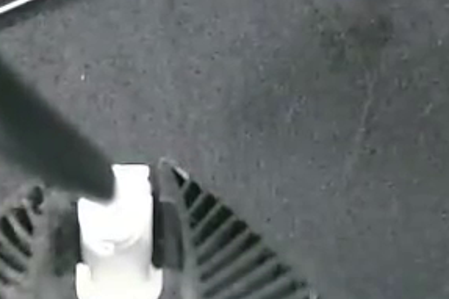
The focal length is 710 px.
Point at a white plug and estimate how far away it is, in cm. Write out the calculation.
Position in the image: (116, 244)
Edges: (80, 237), (152, 237)
Size in pixels = 152 - 80 = 72 px
True size ~ 1.2 cm
Depth = focal length * true size / size in pixels = 710 * 1.2 / 72 = 11.8 cm
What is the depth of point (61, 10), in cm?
19.6
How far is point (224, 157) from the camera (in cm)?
18.2
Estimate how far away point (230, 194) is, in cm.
18.0
